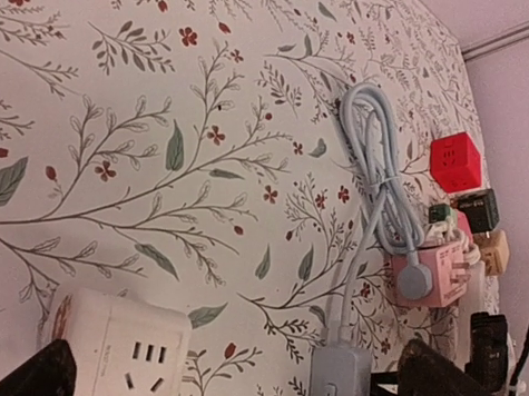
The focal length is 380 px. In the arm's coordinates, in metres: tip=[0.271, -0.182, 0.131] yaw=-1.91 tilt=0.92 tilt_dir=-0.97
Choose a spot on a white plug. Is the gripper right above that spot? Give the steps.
White plug: at (129, 344)
Spot straight below the gripper: (133, 332)
Error right in the image ≈ -0.001 m
Error up in the image ≈ -0.006 m
Image right, in the arm's axes = (cos(yaw), sin(yaw)) = (cos(-1.91), sin(-1.91)) = (-0.333, -0.943)
Image up, in the arm's axes = (-sin(yaw), cos(yaw)) = (0.943, -0.333)
Move = error right × image right + error up × image up = -0.001 × (-0.333, -0.943) + (-0.006) × (0.943, -0.333) = (-0.005, 0.003) m
New position = tip + move = (0.271, -0.182) + (-0.005, 0.003) = (0.266, -0.179) m
Distance to move = √((-0.005)² + 0.003²) = 0.006 m
Lined up (within 0.02 m)? 0.006 < 0.02, so yes
